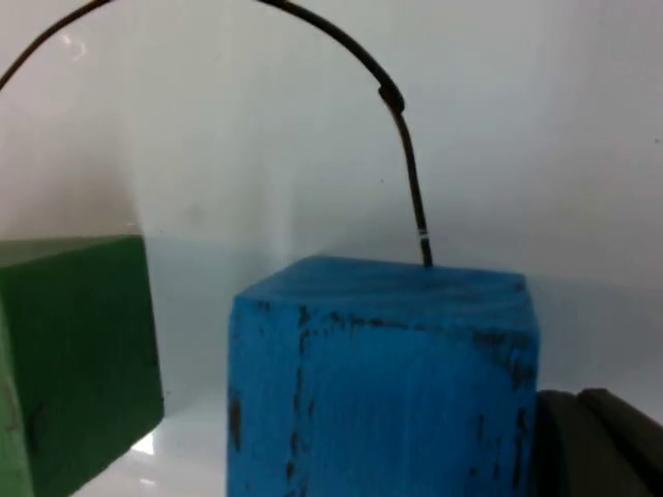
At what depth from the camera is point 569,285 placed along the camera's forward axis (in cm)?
13.6

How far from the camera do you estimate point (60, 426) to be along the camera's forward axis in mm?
126

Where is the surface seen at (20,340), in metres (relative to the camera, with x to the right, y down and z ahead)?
(-0.057, 0.014, 0.117)

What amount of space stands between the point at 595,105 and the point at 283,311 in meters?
0.078

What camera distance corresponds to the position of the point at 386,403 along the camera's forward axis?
9.9cm

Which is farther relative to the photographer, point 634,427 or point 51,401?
point 51,401

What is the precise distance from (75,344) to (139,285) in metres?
0.028

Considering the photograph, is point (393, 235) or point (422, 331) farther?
point (393, 235)

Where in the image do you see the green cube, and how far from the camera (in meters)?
(73,353), 0.131 meters

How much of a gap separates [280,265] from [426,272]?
0.036 metres

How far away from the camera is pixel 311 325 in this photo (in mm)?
102

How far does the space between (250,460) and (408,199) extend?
67mm

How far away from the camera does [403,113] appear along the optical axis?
5.49 inches

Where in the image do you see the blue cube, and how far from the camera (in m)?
[383,384], 0.099 m

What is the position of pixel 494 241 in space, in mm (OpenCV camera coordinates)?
(36, -5, 139)

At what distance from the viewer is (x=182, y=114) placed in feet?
0.502

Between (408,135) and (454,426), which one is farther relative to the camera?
(408,135)

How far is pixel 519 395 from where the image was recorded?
3.74 inches

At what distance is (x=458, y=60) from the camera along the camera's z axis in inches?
5.33
